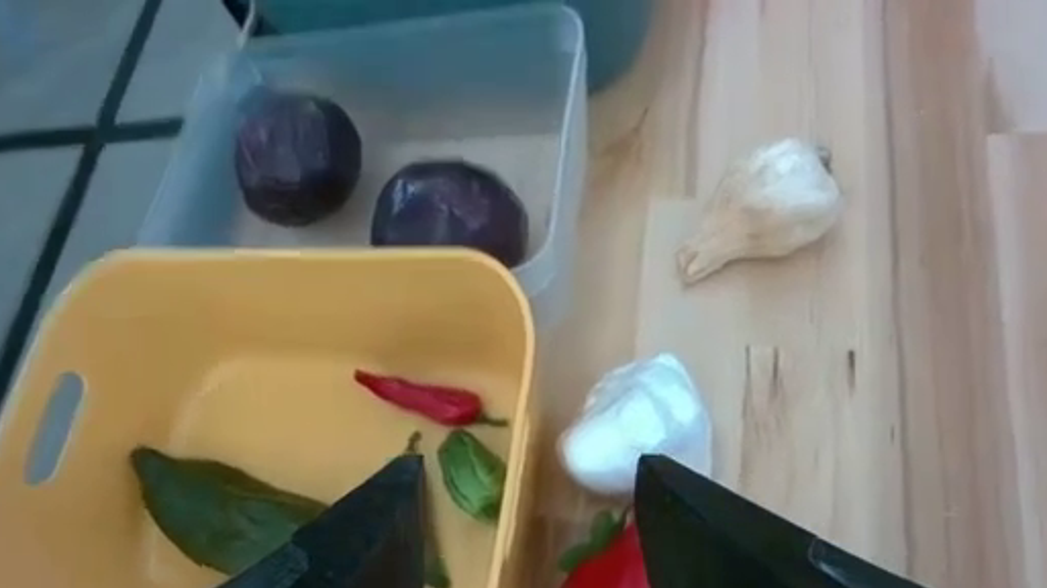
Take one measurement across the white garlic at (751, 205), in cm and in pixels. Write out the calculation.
Actual size ≈ 3.9 cm
Opposite edges: (737, 161), (768, 257)
Size in pixels = √((768 - 737)² + (257 - 161)²) = 101 px
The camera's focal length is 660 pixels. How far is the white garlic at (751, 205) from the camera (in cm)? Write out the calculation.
Depth = focal length × actual size / size in pixels = 660 × 3.9 / 101 = 25.5 cm
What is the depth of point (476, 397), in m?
0.281
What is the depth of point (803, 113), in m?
0.294
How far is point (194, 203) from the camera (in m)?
0.317
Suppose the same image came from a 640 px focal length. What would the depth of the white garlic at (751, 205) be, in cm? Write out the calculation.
Depth = focal length × actual size / size in pixels = 640 × 3.9 / 101 = 24.7 cm
